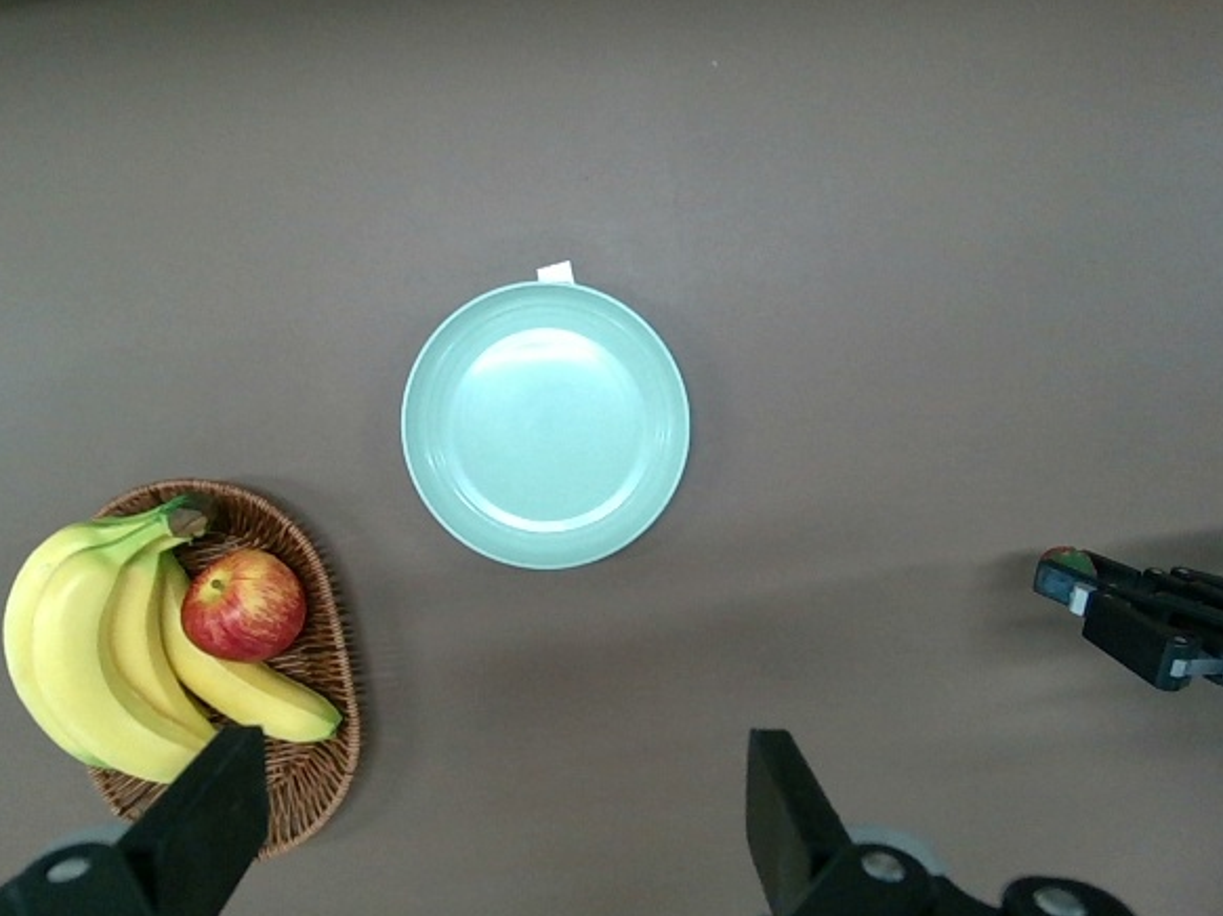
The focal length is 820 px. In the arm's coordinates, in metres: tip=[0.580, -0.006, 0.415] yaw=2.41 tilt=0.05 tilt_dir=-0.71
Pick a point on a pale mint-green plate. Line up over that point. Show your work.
Pale mint-green plate: at (543, 412)
Where the gripper would land: (578, 473)
Offset right in the picture: about -0.024 m
Offset up in the picture: about 0.043 m
Picture right, in the arm's axes = (cos(yaw), sin(yaw)) = (cos(2.41), sin(2.41)) = (-0.744, 0.668)
Picture up, in the arm's axes = (-sin(yaw), cos(yaw)) = (-0.668, -0.744)
Move = offset right * picture right + offset up * picture up = -0.024 * (-0.744, 0.668) + 0.043 * (-0.668, -0.744) = (-0.011, -0.048) m
Target = tip + move = (0.580, -0.006) + (-0.011, -0.048) = (0.569, -0.054) m
Distance to move = sqrt((-0.011)^2 + (-0.048)^2) = 0.049 m
Already lined up (within 0.02 m)? 0.049 >= 0.02, so no
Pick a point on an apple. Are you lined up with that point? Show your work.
Apple: at (244, 608)
Where the gripper would land: (578, 473)
Offset right in the picture: about -0.216 m
Offset up in the picture: about -0.078 m
Picture right, in the arm's axes = (cos(yaw), sin(yaw)) = (cos(2.41), sin(2.41)) = (-0.744, 0.668)
Picture up, in the arm's axes = (-sin(yaw), cos(yaw)) = (-0.668, -0.744)
Move = offset right * picture right + offset up * picture up = -0.216 * (-0.744, 0.668) + (-0.078) * (-0.668, -0.744) = (0.213, -0.086) m
Target = tip + move = (0.580, -0.006) + (0.213, -0.086) = (0.793, -0.092) m
Distance to move = sqrt(0.213^2 + (-0.086)^2) = 0.230 m
Lined up (within 0.02 m)? 0.230 >= 0.02, so no
